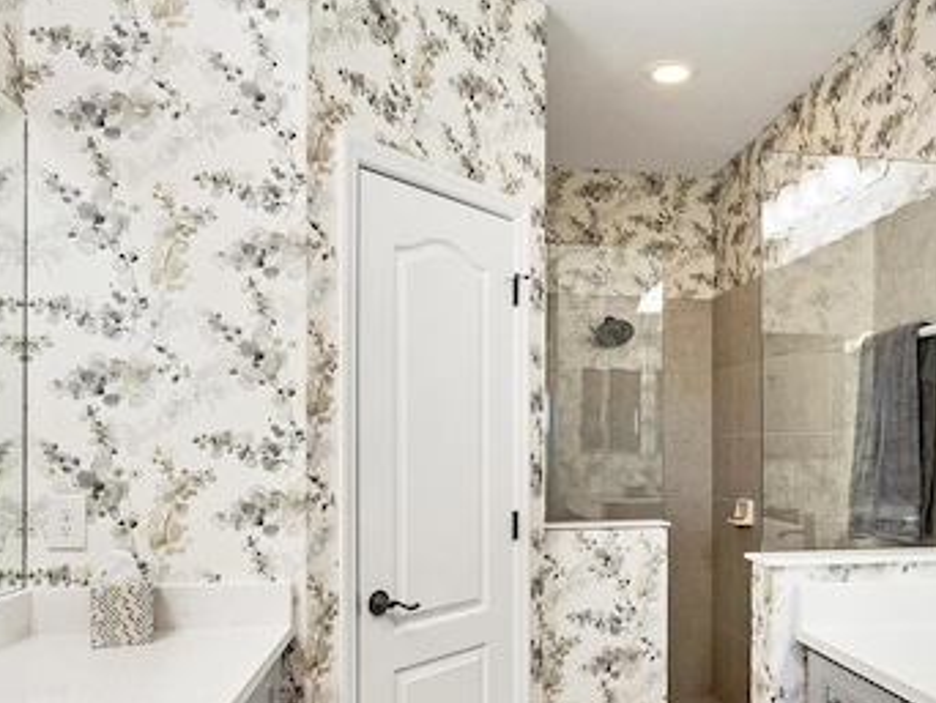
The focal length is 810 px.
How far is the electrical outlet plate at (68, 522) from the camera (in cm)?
186.0
